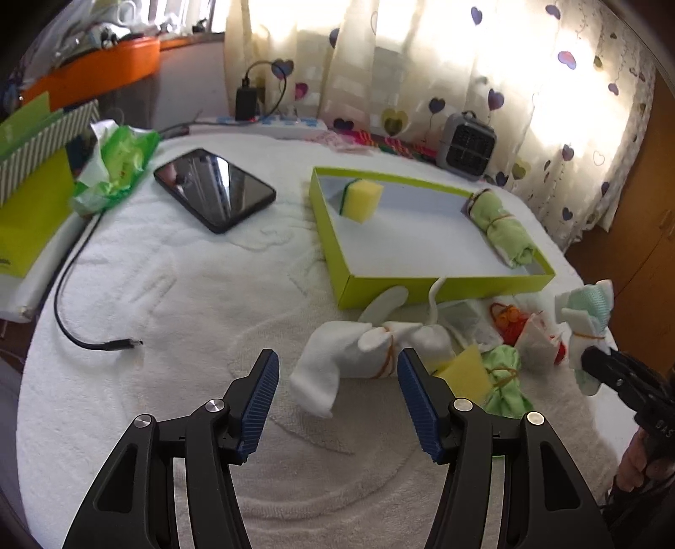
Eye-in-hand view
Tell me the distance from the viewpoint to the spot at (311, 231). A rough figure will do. ~23 centimeters
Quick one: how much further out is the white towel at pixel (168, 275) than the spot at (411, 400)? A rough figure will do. ~8 centimeters
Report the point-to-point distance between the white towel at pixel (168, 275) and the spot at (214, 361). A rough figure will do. ~8 centimeters
